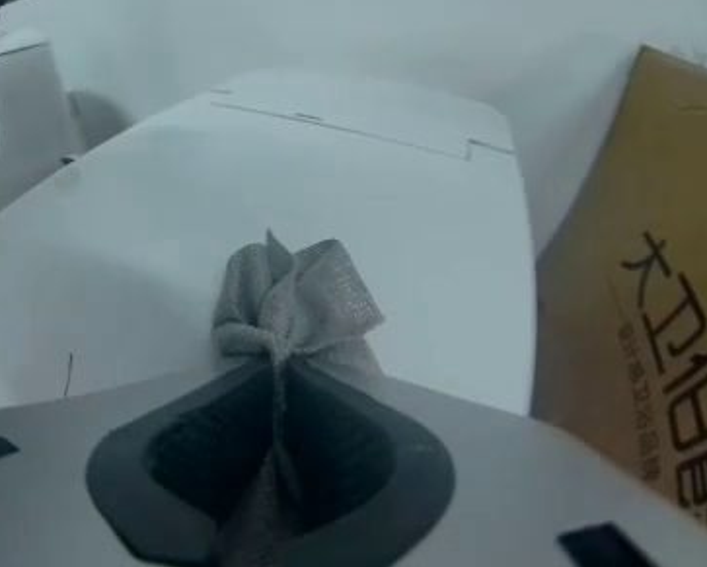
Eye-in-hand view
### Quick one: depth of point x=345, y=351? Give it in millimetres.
135 mm

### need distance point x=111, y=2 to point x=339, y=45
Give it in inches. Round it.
26 in

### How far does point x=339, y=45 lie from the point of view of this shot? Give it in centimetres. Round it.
43 cm

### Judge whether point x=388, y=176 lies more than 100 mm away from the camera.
Yes

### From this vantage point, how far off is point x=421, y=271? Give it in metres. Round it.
0.18 m

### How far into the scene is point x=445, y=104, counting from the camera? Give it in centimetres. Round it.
36 cm

